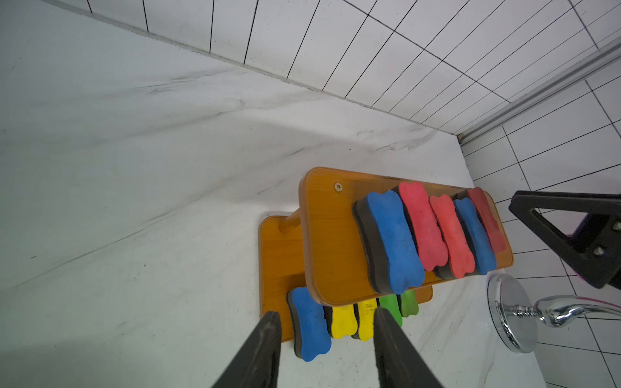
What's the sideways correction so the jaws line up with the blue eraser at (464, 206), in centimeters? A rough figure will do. 15 cm to the right, approximately.
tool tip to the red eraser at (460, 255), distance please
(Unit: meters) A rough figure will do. 0.16 m, roughly.
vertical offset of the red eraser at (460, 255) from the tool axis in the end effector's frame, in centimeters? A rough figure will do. Shift 5 cm down.
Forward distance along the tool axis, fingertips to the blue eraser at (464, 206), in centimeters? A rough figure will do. Something like 13 cm.
